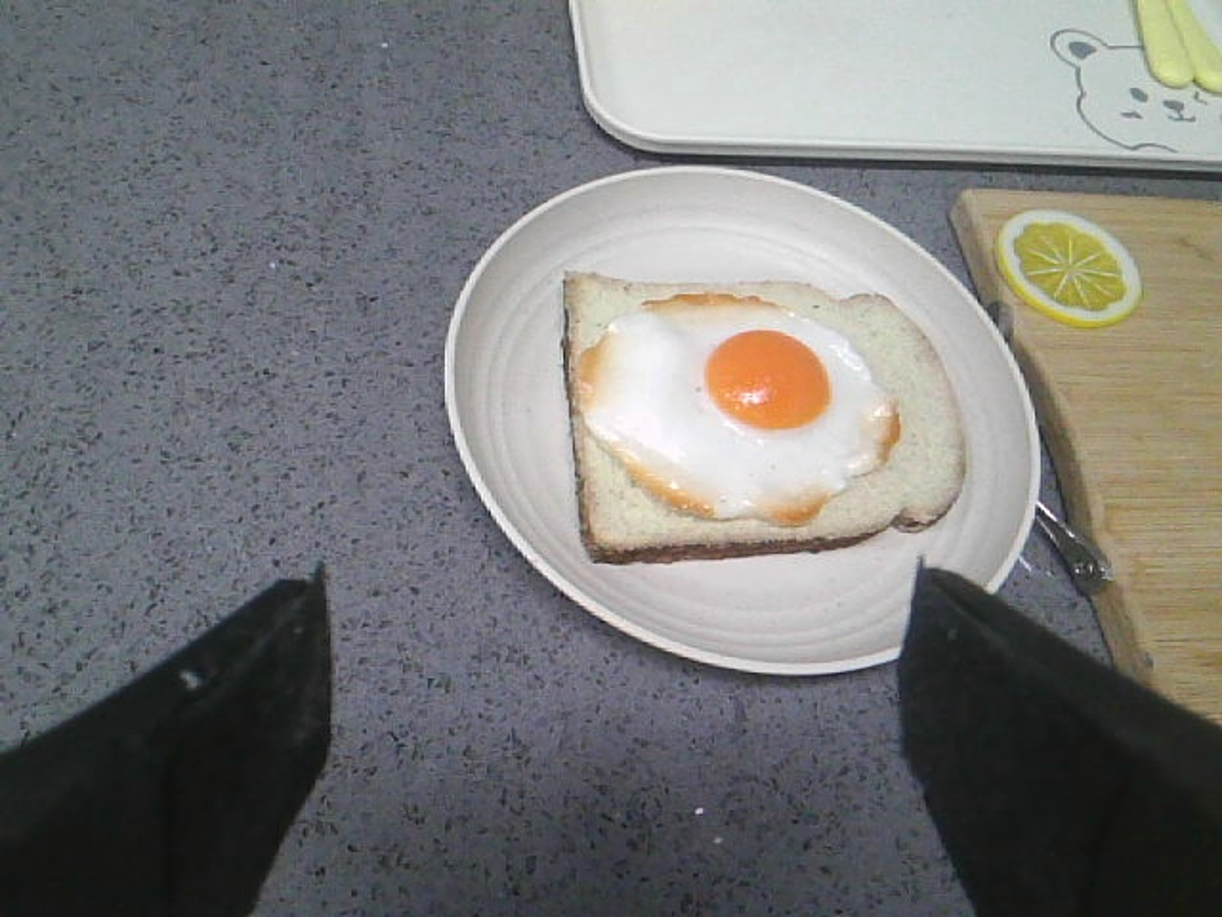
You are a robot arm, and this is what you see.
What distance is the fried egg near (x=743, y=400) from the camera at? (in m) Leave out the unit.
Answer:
0.304
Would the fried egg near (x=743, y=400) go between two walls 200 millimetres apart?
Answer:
yes
